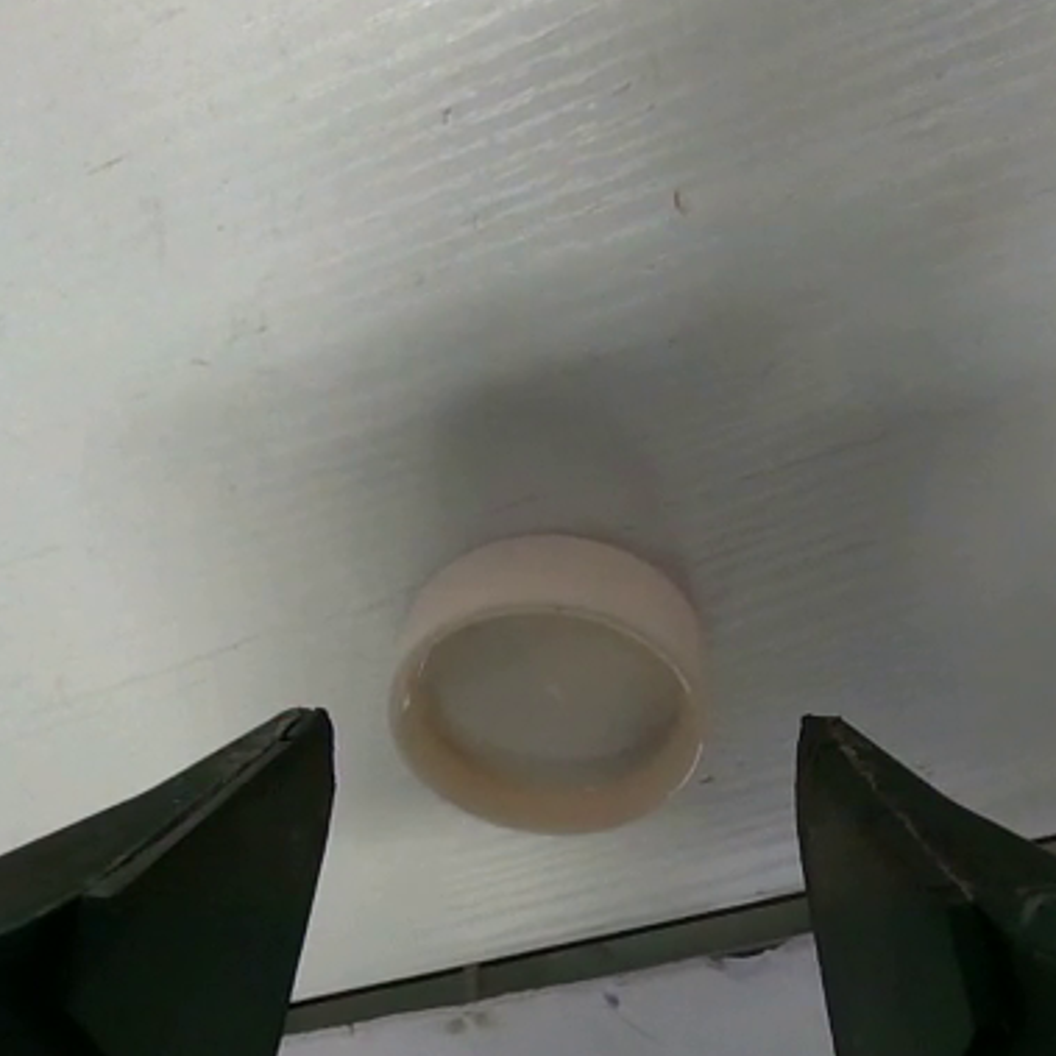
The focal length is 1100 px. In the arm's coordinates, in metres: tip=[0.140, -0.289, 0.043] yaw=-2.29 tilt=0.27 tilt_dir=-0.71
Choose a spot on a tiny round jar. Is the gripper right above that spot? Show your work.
Tiny round jar: pixel (550, 684)
Going straight down, the gripper lands at: (565, 619)
Error right in the picture: about -0.003 m
Error up in the picture: about -0.015 m
Picture right, in the arm's axes = (cos(yaw), sin(yaw)) = (cos(-2.29), sin(-2.29)) = (-0.659, -0.752)
Picture up, in the arm's axes = (-sin(yaw), cos(yaw)) = (0.752, -0.659)
Move = error right * picture right + error up * picture up = -0.003 * (-0.659, -0.752) + (-0.015) * (0.752, -0.659) = (-0.009, 0.012) m
Target = tip + move = (0.140, -0.289) + (-0.009, 0.012) = (0.131, -0.277) m
Distance to move = sqrt((-0.009)^2 + 0.012^2) = 0.015 m
Lined up (within 0.02 m)? 0.015 < 0.02, so yes
